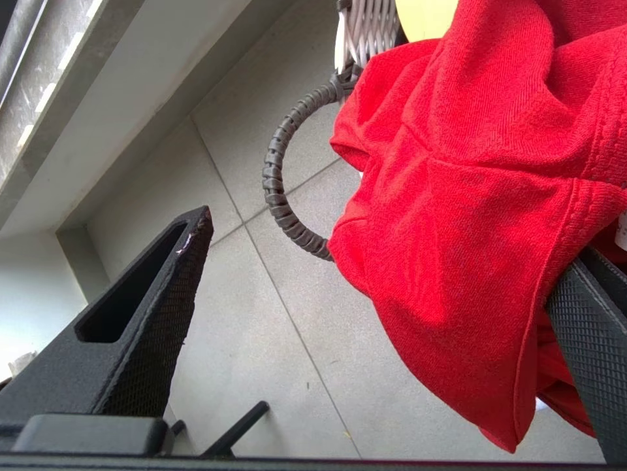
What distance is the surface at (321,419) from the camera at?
about 84.6 centimeters
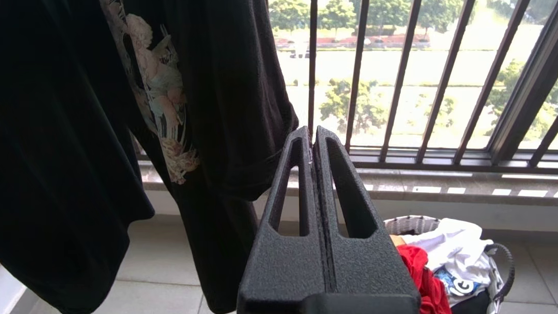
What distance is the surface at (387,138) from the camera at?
about 108.0 centimeters
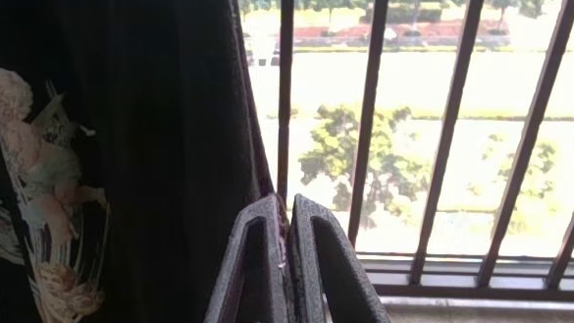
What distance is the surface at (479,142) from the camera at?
about 106.0 centimeters
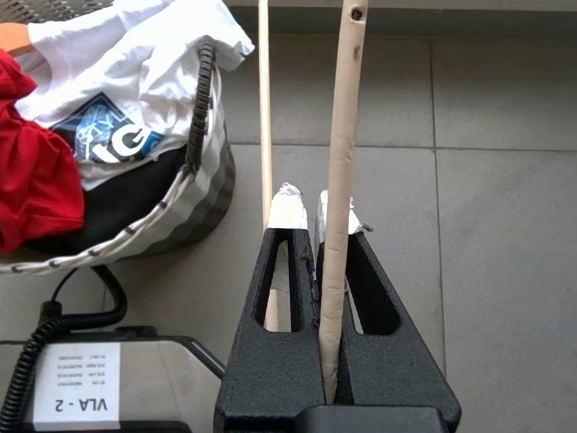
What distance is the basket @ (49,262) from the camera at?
about 42.2 centimeters
